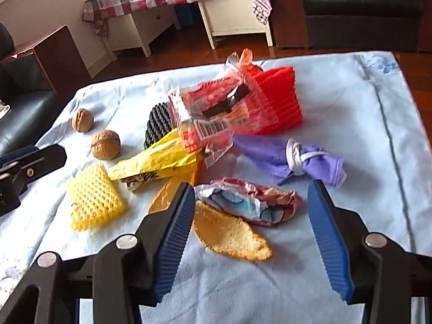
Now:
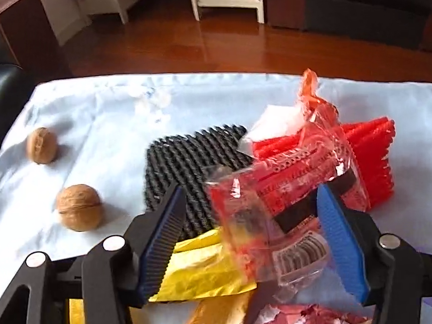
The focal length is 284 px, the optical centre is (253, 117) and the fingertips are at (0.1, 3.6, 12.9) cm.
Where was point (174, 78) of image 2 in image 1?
[172, 72]
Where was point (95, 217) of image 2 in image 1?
[114, 148]
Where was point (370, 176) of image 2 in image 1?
[278, 105]
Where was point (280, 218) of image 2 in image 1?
[206, 112]
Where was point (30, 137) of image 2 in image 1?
[74, 115]
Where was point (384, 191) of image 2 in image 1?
[293, 115]
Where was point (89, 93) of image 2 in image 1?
[115, 86]
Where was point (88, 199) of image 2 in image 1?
[111, 136]
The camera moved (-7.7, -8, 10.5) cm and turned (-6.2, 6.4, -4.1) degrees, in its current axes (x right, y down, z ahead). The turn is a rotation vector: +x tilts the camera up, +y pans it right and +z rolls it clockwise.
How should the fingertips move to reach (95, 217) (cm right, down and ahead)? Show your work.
Same point in image 1: (114, 148)
Lens distortion: too large to triangulate
Depth by eye: about 16.9 cm
Right of the camera: about -11.2 cm
Down from the camera: about 7.1 cm
From the fingertips = (right, down, depth) - fingertips = (-11.2, 7.1, 16.9) - (0.1, 3.6, 12.9) = (-11.3, 3.5, 4.0) cm
Would closing now pinch that exact spot? no
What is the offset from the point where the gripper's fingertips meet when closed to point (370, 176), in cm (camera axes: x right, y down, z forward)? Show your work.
Same point in image 1: (278, 105)
Lens distortion: noticeable, but triangulation still works here
Corrected for the turn = (278, 105) rotated by (6.2, -6.4, 4.1) degrees = (248, 75)
Parallax in x = 248 - 370 = -122 px
Pixels from centre = 248 - 253 = -5 px
Depth = (focal length * move right - pixels from centre * move ahead) / parallax = (284 * (-7.7) - (-5) * 10.5) / (-122) = (-2186.8 - (-52.5)) / (-122) = -2134.3 / (-122) = 17.5 cm
Right of the camera: about 7.8 cm
Down from the camera: about 4.0 cm
From the fingertips = (right, down, depth) - fingertips = (7.8, 4.0, 17.5) - (0.1, 3.6, 12.9) = (7.7, 0.4, 4.6) cm
Would closing now pinch that exact spot? no
